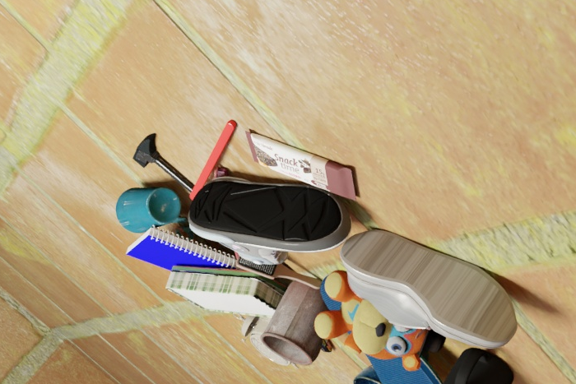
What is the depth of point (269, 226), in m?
0.99
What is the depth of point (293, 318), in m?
1.14
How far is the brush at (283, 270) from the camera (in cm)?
115.0
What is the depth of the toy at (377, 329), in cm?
102.0
